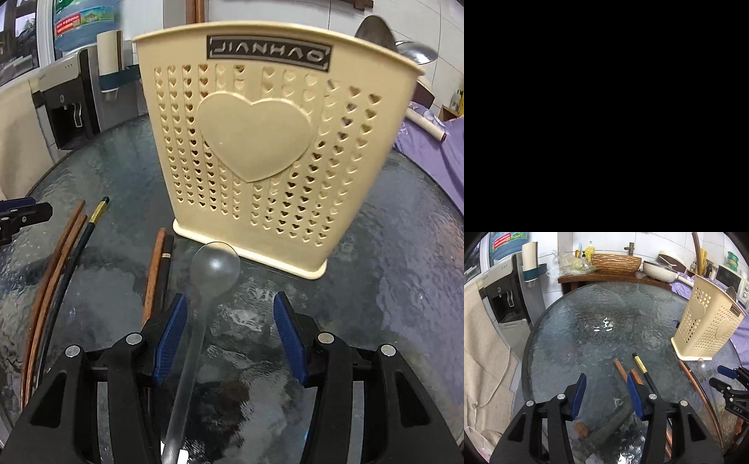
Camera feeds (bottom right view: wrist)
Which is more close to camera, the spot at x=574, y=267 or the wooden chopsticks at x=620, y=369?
wooden chopsticks at x=620, y=369
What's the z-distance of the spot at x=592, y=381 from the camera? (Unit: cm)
15
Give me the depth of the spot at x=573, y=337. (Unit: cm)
21
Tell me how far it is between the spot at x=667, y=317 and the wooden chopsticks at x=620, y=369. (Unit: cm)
24
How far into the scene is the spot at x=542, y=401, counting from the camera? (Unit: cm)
12
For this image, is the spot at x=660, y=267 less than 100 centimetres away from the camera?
yep
